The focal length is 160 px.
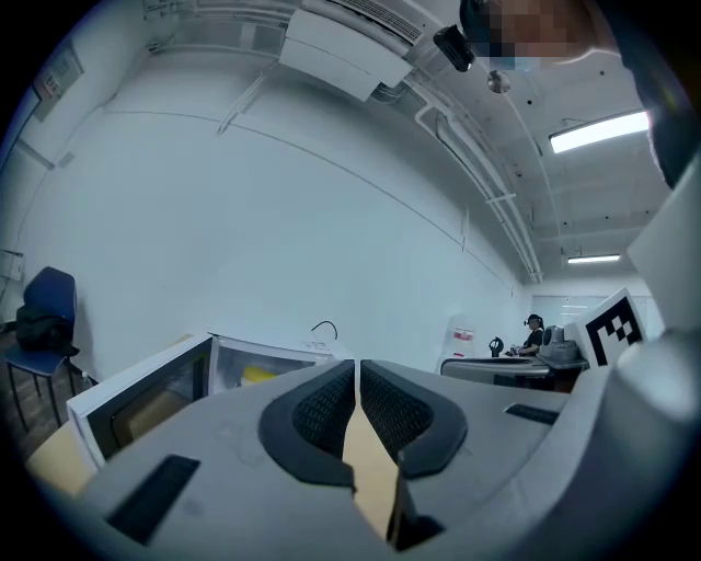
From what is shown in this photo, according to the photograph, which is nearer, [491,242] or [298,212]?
[298,212]

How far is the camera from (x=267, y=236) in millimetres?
840

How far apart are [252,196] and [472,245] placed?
7.514 ft

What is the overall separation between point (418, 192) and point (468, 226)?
88.5cm

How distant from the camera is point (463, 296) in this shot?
1689mm

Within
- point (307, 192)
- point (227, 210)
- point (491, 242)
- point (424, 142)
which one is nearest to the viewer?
point (227, 210)

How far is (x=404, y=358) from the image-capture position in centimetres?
124.7

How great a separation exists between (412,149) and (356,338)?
1887 millimetres

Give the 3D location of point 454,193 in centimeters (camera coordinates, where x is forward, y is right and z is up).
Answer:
(170.7, 123.5, 105.1)

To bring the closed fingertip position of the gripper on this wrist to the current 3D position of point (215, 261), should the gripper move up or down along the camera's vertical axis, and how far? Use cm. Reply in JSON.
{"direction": "up", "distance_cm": 14.6}

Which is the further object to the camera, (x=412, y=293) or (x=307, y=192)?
(x=412, y=293)

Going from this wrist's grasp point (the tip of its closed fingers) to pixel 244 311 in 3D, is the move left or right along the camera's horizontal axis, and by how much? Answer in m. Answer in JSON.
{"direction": "left", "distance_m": 0.580}

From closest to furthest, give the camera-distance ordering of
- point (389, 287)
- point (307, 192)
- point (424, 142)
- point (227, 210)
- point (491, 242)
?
point (227, 210), point (307, 192), point (389, 287), point (424, 142), point (491, 242)

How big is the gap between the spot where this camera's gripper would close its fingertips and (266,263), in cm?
88.0

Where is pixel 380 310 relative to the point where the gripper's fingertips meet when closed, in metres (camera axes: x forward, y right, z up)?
(1.046, 0.189, -0.171)

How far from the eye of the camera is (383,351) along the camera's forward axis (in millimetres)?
1155

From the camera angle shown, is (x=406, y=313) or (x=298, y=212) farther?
(x=406, y=313)

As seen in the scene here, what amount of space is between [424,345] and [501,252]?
2.45m

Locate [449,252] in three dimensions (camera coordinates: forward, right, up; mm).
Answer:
(1578, 1011, 279)

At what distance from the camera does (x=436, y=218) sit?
1502mm

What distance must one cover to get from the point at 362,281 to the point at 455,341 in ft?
4.04

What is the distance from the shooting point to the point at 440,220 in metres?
1.54

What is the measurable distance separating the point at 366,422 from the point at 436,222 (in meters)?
1.67

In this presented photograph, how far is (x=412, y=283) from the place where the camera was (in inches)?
51.45

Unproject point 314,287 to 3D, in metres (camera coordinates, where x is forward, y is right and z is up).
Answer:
(0.954, -0.224, -0.050)

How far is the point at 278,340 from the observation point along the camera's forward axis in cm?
43.5

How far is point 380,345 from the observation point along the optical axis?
3.754ft
